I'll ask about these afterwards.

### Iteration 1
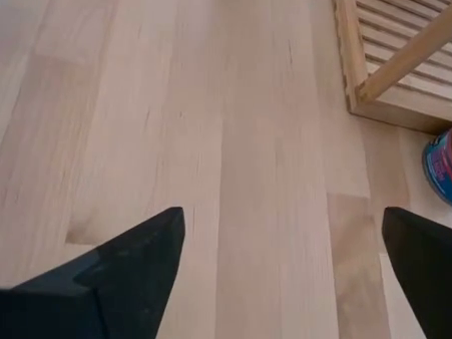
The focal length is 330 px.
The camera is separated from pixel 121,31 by 266 millimeters.

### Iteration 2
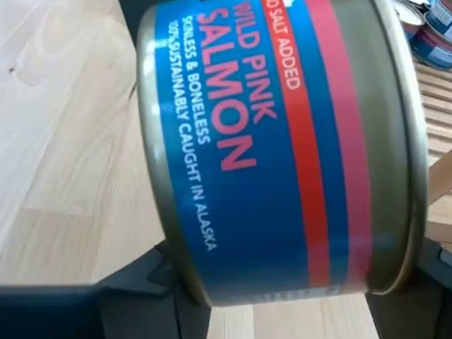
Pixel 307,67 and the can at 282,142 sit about 14 millimeters from each other.
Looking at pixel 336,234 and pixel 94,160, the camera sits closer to pixel 336,234.
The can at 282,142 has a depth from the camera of 56 millimeters.
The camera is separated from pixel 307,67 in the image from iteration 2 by 56 millimeters.

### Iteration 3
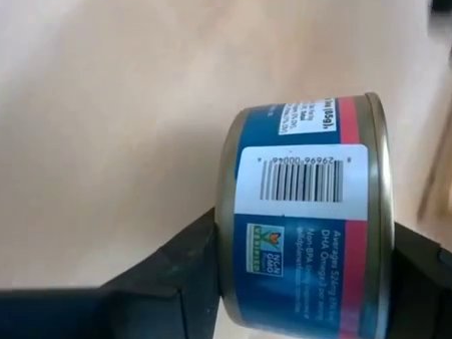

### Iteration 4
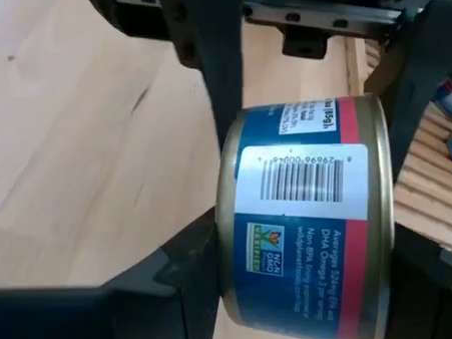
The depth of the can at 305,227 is 75 millimeters.
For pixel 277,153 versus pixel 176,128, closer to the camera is pixel 277,153.
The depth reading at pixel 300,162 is 79 millimeters.
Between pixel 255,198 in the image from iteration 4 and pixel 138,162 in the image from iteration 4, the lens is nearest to pixel 255,198 in the image from iteration 4.
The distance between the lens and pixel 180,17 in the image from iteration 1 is 290 millimeters.
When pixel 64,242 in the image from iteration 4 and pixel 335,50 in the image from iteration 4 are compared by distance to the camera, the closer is pixel 64,242 in the image from iteration 4.
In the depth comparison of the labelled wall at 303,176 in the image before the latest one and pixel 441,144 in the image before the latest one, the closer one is the labelled wall at 303,176 in the image before the latest one.
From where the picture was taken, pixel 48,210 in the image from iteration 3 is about 114 millimeters away.
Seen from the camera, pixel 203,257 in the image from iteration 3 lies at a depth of 75 millimeters.
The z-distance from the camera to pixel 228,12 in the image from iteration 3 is 147 millimeters.
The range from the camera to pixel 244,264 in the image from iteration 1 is 224 millimeters.
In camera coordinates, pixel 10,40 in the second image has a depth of 280 millimeters.
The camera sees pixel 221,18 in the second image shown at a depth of 63 millimeters.
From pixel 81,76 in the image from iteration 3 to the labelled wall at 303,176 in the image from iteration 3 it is 87 millimeters.
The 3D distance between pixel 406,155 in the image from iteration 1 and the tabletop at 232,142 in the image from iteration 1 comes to 185 millimeters.
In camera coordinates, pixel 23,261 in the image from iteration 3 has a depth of 110 millimeters.
